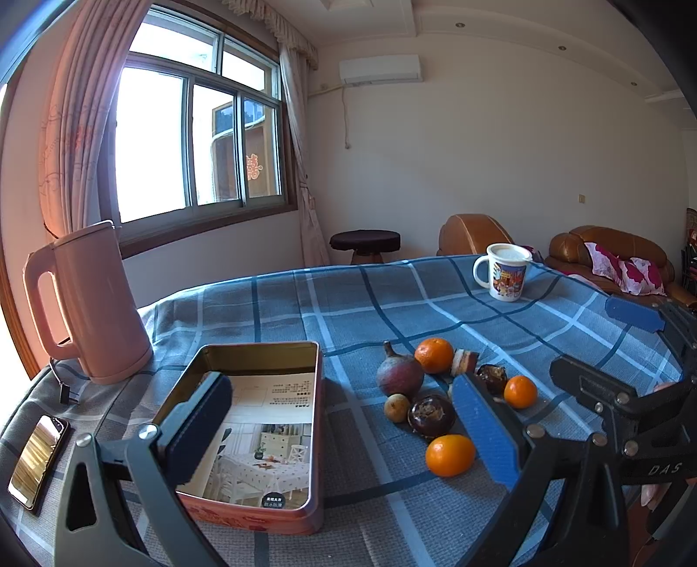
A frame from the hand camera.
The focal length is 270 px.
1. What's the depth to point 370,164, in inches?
About 91.3 inches.
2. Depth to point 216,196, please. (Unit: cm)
About 152.2 centimetres.
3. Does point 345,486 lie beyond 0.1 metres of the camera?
Yes.
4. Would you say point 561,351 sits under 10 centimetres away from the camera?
No.
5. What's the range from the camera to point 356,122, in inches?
About 86.0 inches.
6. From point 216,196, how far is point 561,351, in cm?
About 184.1 centimetres.
